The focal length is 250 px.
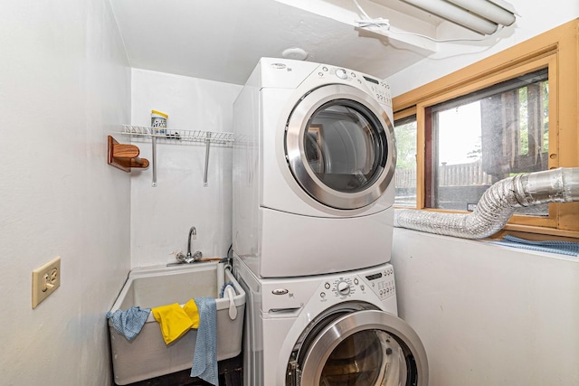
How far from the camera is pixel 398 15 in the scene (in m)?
1.46

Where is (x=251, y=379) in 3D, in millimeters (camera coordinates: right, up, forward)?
(-205, -992, 1333)

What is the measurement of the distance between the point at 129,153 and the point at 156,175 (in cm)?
62

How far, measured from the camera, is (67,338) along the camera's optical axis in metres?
0.78

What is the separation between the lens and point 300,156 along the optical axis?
3.83 feet

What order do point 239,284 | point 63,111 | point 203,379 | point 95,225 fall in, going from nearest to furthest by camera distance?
point 63,111 → point 95,225 → point 203,379 → point 239,284

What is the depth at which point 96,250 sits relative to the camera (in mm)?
1071

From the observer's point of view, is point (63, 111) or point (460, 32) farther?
point (460, 32)

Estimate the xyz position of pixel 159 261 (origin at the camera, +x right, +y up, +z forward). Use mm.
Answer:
(-1008, -534, 1944)

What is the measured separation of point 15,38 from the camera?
0.56 m

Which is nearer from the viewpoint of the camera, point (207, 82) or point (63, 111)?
point (63, 111)

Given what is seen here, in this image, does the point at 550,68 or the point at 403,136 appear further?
the point at 403,136

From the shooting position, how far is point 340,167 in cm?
133

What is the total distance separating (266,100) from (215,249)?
4.58 feet

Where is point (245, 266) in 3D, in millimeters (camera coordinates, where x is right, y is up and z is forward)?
(-261, -436, 1490)

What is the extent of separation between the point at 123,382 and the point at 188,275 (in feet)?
2.40

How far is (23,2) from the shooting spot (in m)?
0.59

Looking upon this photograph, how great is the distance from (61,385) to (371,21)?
6.05 feet

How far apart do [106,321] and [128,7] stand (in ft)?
5.08

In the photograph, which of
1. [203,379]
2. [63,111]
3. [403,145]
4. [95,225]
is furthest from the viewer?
[403,145]

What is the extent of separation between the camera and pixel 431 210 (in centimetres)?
166

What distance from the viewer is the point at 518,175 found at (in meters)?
1.04

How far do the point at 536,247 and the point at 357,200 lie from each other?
76cm
